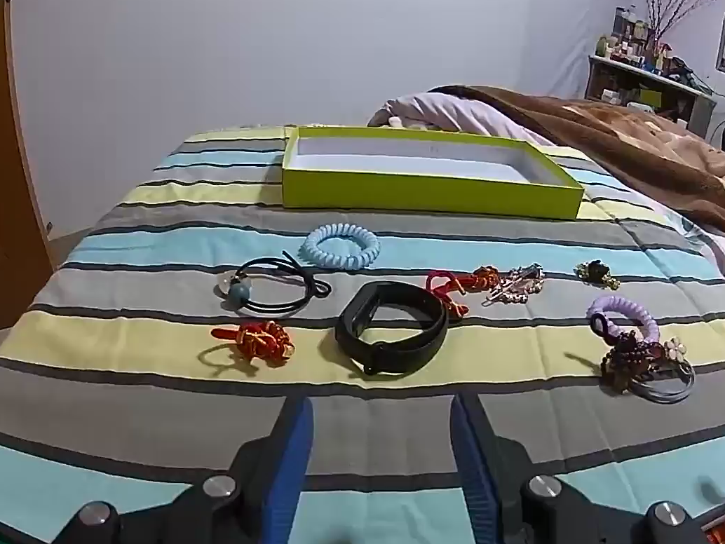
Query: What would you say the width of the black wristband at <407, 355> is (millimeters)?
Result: 54 millimeters.
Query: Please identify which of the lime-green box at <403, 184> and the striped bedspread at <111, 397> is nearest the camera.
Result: The striped bedspread.
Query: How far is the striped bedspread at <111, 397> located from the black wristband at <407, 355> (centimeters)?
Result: 14.9 centimeters.
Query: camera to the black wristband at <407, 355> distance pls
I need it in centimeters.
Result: 21.0 centimeters.
